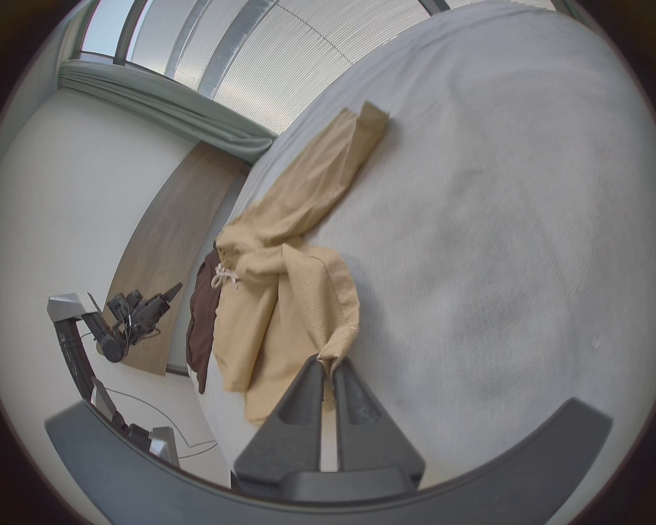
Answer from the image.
1. camera to the surface at <234, 310> longer than camera to the surface at <421, 199>? (Y/N)
Y
2. Between the surface at <234, 310> and the surface at <268, 127>, how far is it, in m?
1.303 metres
3. Report the depth value at the surface at <208, 378>. (in m)
0.338 metres
4. Which of these two is further from the camera: the surface at <262, 165>, the surface at <299, 218>?
The surface at <262, 165>
5. checking depth order, the surface at <268, 127> or the surface at <388, 308> nearer the camera?
The surface at <388, 308>
